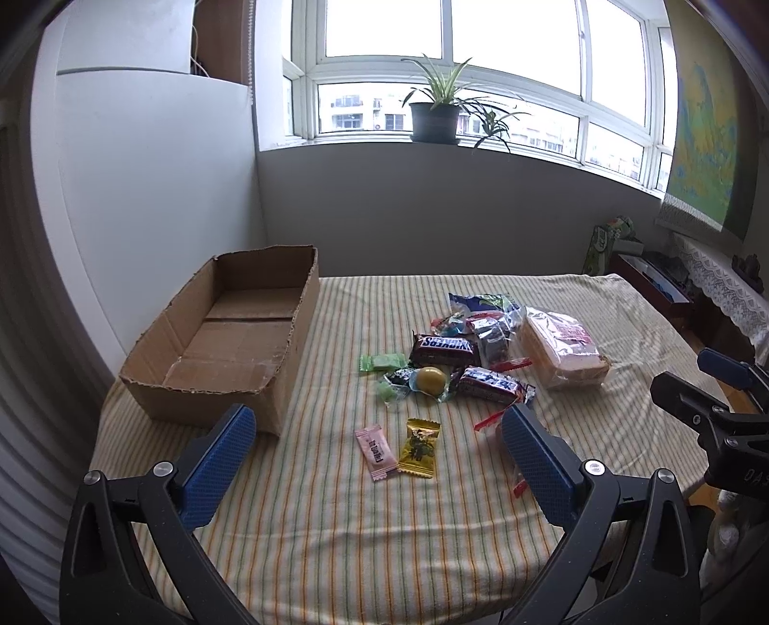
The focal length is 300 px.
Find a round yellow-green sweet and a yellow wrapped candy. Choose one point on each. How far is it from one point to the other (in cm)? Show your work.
Round yellow-green sweet: at (430, 379), depth ≈ 26.2 cm
Yellow wrapped candy: at (419, 450), depth ≈ 21.3 cm
Gap across the image ≈ 5.0 cm
Depth gap = 26.2 - 21.3 = 4.9 cm
Straight-line distance = √(gap across the image² + depth gap²) = √(5.0² + 4.9²) = 7.0 cm
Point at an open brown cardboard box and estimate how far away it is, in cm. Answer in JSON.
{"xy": [226, 337], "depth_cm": 32.5}
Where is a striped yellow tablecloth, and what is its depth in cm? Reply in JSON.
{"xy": [337, 519], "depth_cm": 16.9}
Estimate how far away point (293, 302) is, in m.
0.382
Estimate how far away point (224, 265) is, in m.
0.393
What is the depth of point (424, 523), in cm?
16.7
